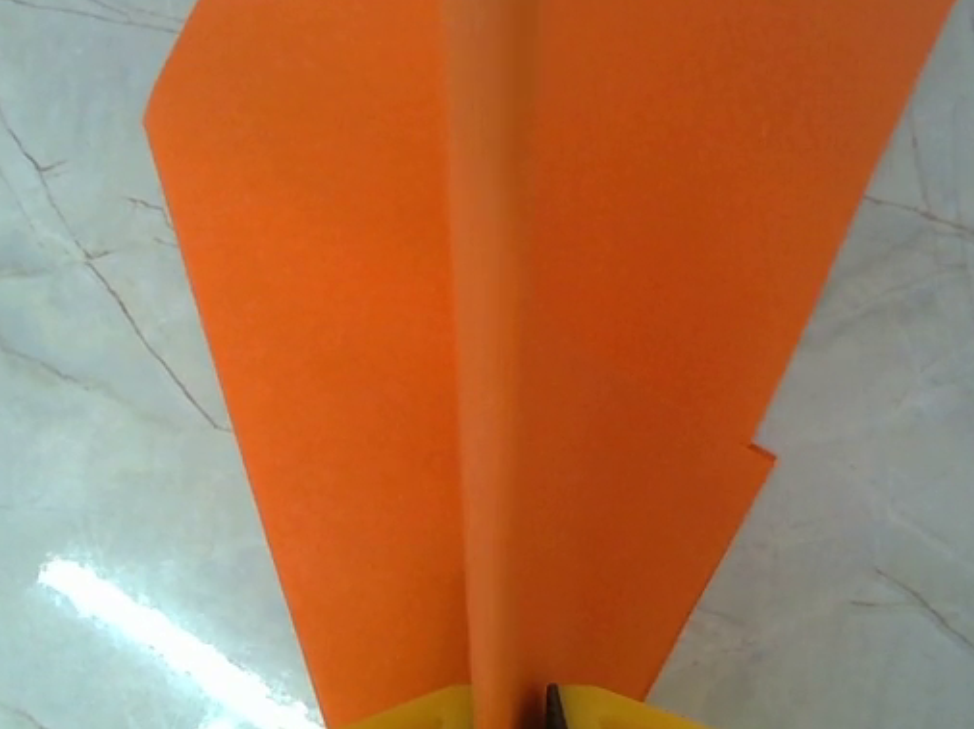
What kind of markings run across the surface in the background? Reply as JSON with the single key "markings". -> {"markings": "thin brown vein-like lines"}
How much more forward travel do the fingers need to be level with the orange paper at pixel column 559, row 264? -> Approximately 0.029 meters.
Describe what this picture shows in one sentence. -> A yellow-tipped gripper is at a raised crease in a piece of orange paper, above a pale marble-like surface with a bright reflection.
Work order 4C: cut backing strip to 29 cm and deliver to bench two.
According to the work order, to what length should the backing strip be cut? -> 29 cm
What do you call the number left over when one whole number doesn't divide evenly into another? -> The remainder
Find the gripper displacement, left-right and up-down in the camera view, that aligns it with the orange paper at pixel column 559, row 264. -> 0.005 meters to the right / 0.050 meters up.
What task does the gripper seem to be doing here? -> Holding or folding a sheet of paper
